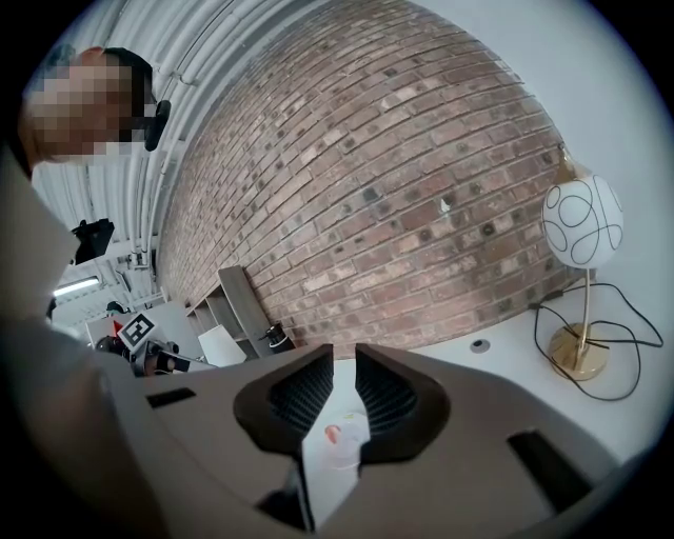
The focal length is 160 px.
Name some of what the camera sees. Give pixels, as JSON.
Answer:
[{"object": "plate", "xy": [350, 441]}]

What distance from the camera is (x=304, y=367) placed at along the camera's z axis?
0.258ft

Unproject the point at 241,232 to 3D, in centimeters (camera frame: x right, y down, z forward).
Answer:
(-48.3, -17.8, 70.3)

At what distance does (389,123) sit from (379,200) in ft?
0.805

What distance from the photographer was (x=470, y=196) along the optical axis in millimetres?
336

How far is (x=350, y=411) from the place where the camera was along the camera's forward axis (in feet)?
1.186

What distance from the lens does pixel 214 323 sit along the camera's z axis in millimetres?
919

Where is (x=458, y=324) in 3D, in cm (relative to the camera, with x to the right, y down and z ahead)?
(37.7, 18.0, 41.9)

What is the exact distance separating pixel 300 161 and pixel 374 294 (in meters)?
0.534

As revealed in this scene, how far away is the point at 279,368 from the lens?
70 mm

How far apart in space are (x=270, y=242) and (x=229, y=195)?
39.9 cm

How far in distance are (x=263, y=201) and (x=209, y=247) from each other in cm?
63.4

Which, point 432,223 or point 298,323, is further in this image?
point 298,323

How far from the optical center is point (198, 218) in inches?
34.81

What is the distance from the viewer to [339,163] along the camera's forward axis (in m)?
0.453

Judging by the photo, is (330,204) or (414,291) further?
(330,204)

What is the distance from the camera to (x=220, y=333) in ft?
1.728

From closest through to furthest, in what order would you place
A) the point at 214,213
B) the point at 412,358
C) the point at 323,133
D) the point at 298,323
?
the point at 412,358
the point at 323,133
the point at 298,323
the point at 214,213
